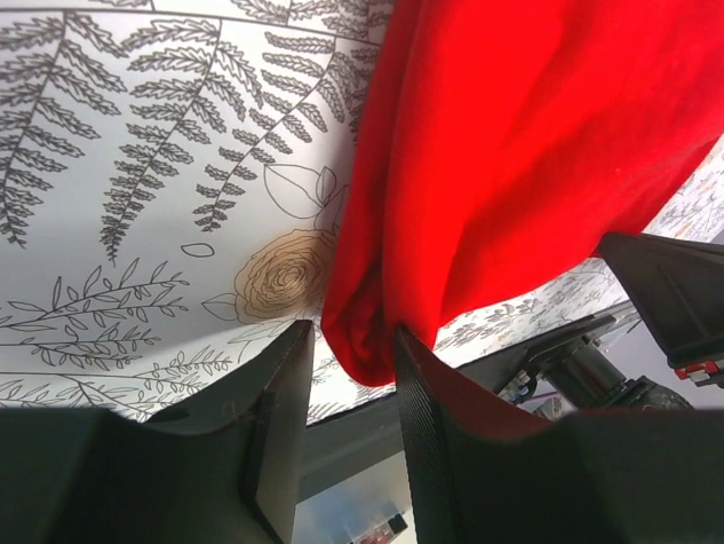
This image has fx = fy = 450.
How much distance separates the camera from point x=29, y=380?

About 11.2 cm.

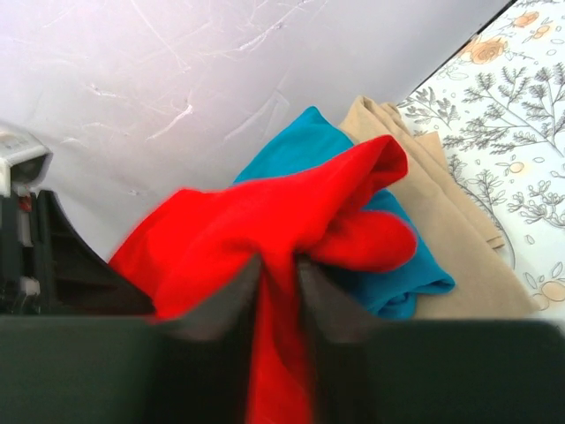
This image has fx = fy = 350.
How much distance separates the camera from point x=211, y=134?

About 38.2 cm.

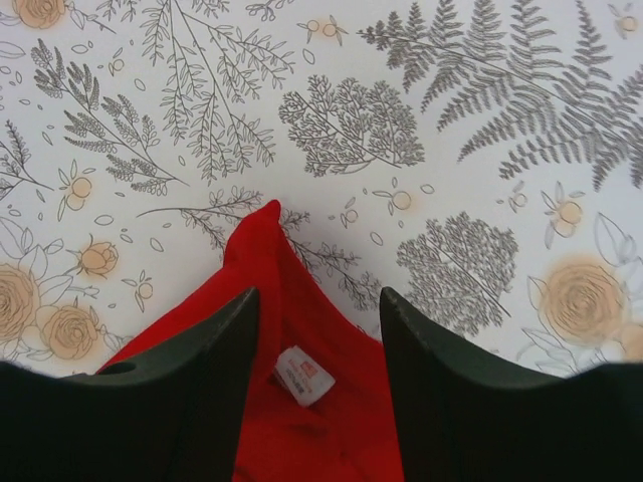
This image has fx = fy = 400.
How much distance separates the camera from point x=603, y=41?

About 19.4 cm.

